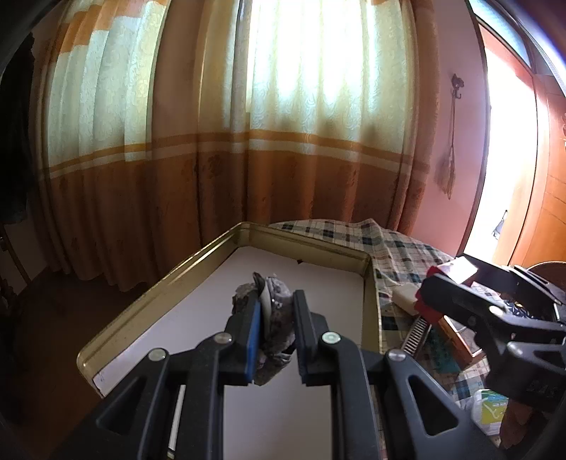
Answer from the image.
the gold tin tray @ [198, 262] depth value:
231 millimeters
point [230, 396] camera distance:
132 millimeters
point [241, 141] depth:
602 millimeters
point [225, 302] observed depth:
226 millimeters
